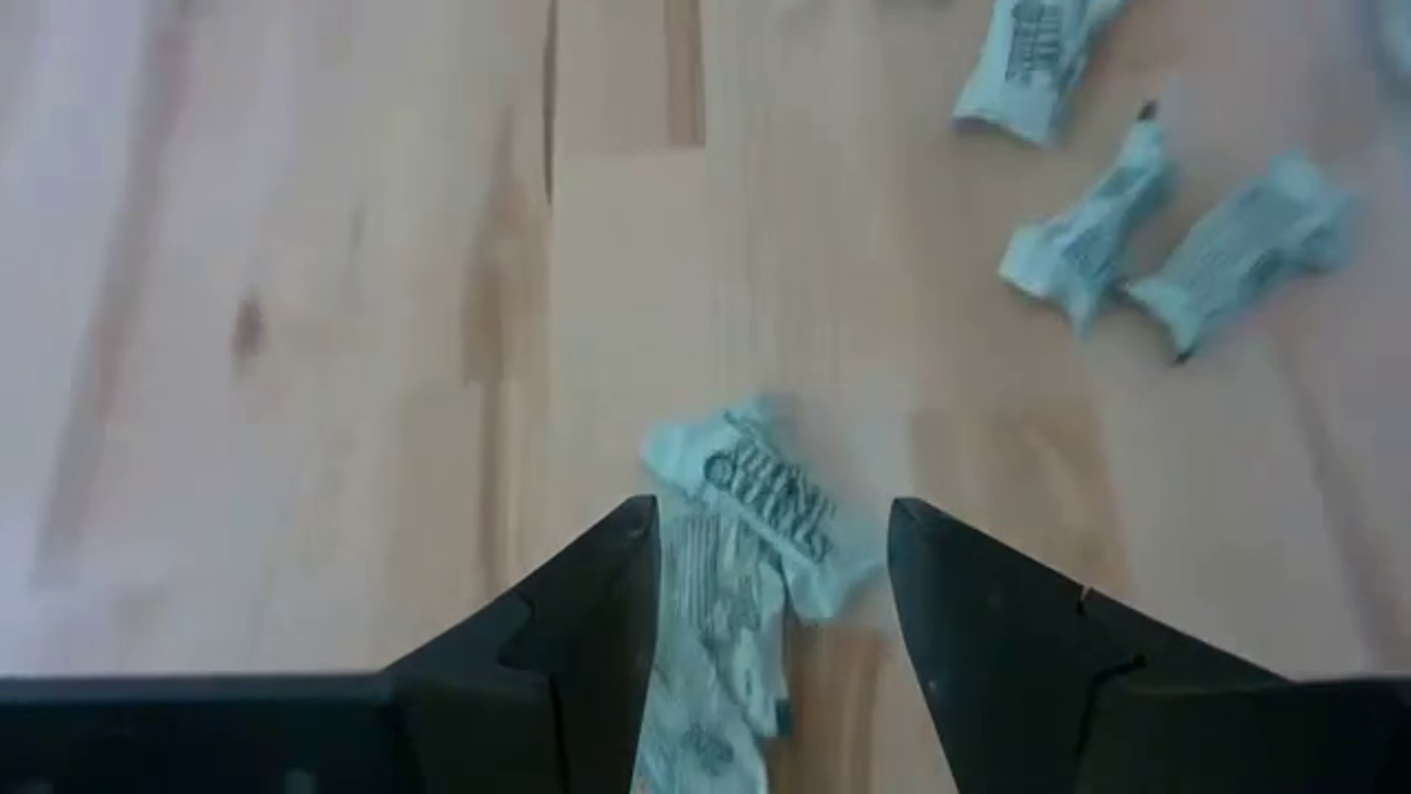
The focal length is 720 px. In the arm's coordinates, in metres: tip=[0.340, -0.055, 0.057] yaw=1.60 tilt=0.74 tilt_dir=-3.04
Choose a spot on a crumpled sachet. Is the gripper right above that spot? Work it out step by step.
Crumpled sachet: at (739, 550)
Where the gripper would land: (775, 575)
Offset right in the image ≈ -0.008 m
Offset up in the image ≈ 0.005 m
Image right, in the arm's axes = (cos(yaw), sin(yaw)) = (cos(1.60), sin(1.60)) = (-0.029, 1.000)
Image up, in the arm's axes = (-sin(yaw), cos(yaw)) = (-1.000, -0.029)
Move = offset right * image right + offset up * image up = -0.008 * (-0.029, 1.000) + 0.005 * (-1.000, -0.029) = (-0.005, -0.008) m
Target = tip + move = (0.340, -0.055) + (-0.005, -0.008) = (0.335, -0.063) m
Distance to move = sqrt((-0.005)^2 + (-0.008)^2) = 0.009 m
Lined up (within 0.02 m)? 0.009 < 0.02, so yes
